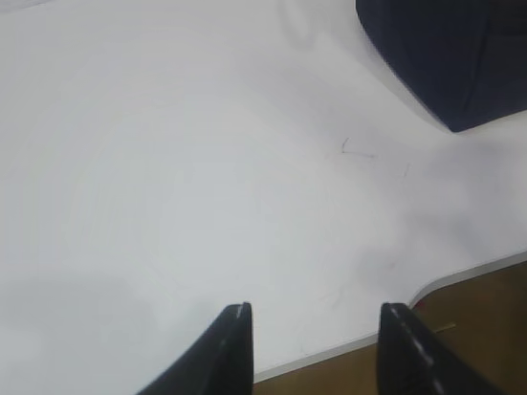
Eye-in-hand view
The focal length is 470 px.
For the jaws to reach the bag near 481,61, they need to travel 0.14 m right, 0.05 m up and 0.30 m forward.
